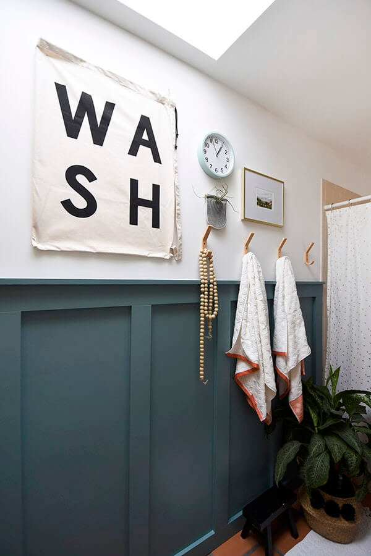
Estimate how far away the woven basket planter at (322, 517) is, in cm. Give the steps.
Opposite edges: (299, 503), (363, 515)
Real span ≈ 30.9 cm
Span in the image = √((363 − 299)² + (515 − 503)²) = 65 px
Focal length ≈ 260 px
Depth = focal length × real span / span in the image = 260 × 30.9 / 65 = 123.6 cm
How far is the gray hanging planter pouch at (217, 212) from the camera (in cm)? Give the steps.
Opposite edges: (215, 196), (215, 229)
Real span ≈ 15.8 cm
Span in the image = 229 − 196 = 33 px
Depth = focal length × real span / span in the image = 260 × 15.8 / 33 = 124.5 cm
